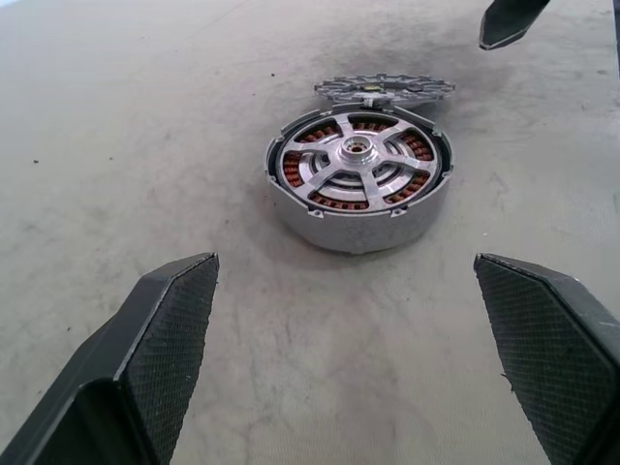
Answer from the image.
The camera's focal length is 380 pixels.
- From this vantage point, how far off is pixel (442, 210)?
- 19.2cm.
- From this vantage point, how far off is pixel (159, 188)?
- 22.7cm.
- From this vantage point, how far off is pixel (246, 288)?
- 17.1cm.
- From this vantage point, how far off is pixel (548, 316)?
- 7.1cm.
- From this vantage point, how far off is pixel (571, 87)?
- 25.5cm.
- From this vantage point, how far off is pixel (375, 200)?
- 17.0cm.
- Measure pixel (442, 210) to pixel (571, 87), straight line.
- I get 15.5cm.
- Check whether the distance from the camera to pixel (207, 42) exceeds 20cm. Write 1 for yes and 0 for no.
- 1
